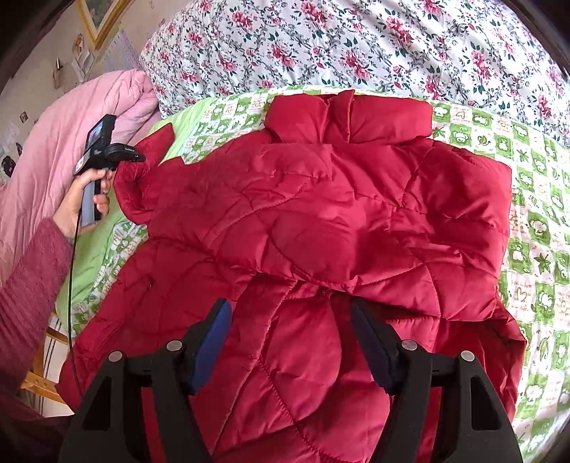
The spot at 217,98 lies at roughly 46 cm from the camera.
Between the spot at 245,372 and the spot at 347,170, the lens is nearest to the spot at 245,372.
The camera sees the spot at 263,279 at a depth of 19 cm.
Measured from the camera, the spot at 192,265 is 22 cm away.
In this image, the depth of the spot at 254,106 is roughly 40 cm.
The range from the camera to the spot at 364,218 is 19 cm.
